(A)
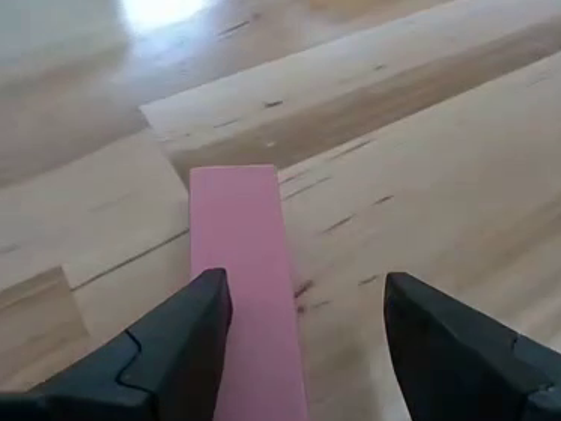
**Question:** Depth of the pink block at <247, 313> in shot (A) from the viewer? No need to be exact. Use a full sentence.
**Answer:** The z-distance from the camera to the pink block at <247, 313> in shot (A) is 111 mm.

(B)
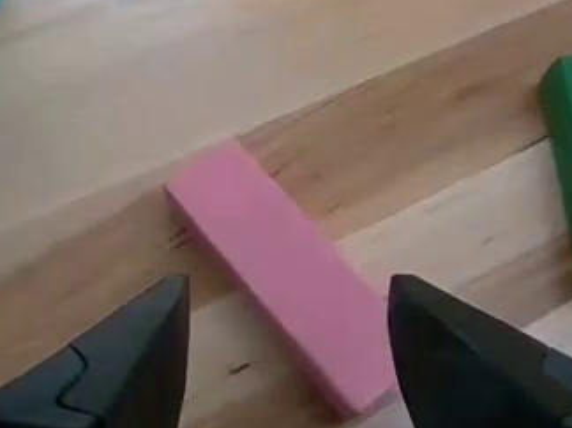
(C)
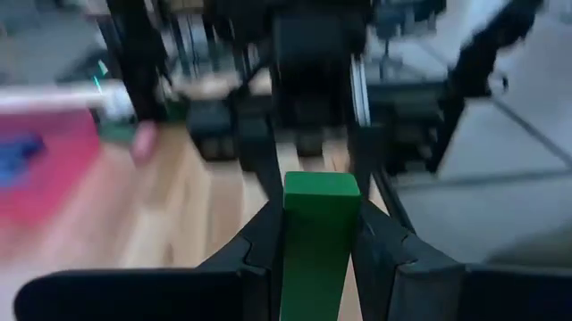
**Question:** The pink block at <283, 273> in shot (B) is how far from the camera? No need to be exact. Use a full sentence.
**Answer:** The image puts the pink block at <283, 273> in shot (B) at a depth of 151 mm.

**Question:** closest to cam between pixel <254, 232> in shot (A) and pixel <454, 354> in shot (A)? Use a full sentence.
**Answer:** Of pixel <254, 232> in shot (A) and pixel <454, 354> in shot (A), the camera is closer to pixel <454, 354> in shot (A).

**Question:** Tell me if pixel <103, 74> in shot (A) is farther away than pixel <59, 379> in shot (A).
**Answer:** Yes.

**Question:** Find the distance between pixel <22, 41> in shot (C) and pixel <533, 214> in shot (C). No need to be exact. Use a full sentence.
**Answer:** Measured point to point, pixel <22, 41> in shot (C) and pixel <533, 214> in shot (C) are 5152 mm apart.

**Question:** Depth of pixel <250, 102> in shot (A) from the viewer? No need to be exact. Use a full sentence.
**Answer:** Along the camera's viewing axis, pixel <250, 102> in shot (A) is 154 mm out.

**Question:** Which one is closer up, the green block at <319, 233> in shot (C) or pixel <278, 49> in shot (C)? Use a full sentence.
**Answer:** Of the green block at <319, 233> in shot (C) and pixel <278, 49> in shot (C), the lower depth value goes to the green block at <319, 233> in shot (C).

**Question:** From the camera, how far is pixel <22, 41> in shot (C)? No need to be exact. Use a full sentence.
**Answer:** The depth of pixel <22, 41> in shot (C) is 3469 mm.

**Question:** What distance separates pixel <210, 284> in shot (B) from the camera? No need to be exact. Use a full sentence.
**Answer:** Measured from the camera, pixel <210, 284> in shot (B) is 161 mm away.

